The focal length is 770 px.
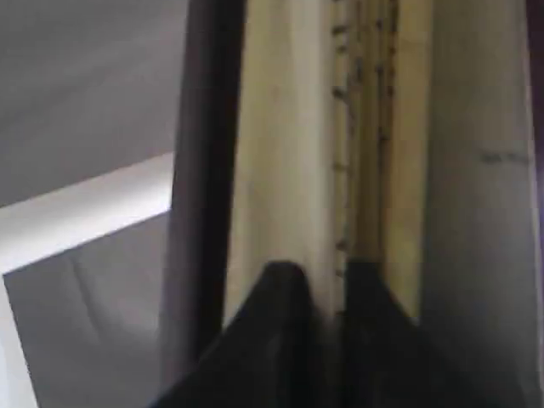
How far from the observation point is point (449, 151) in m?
0.128

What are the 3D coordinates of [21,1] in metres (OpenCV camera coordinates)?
(-0.561, -0.456, 1.748)

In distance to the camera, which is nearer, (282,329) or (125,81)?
(282,329)

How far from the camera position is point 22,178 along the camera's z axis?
1543mm

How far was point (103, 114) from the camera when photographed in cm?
156.1

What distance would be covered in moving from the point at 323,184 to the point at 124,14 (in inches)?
64.34

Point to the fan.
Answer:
(359, 80)

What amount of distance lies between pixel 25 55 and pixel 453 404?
1.729 metres

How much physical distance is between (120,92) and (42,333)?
19.42 inches

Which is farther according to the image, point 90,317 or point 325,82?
point 90,317

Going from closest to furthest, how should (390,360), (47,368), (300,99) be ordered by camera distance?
(390,360)
(300,99)
(47,368)

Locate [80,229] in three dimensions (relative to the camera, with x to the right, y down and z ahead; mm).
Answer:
(-96, 13, 400)

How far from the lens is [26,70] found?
1.663m

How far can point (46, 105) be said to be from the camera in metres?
1.608

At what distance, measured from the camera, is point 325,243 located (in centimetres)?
11.2

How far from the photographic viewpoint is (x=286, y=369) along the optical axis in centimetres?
8.7

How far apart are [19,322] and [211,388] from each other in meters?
1.398

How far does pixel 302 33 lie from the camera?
117 millimetres
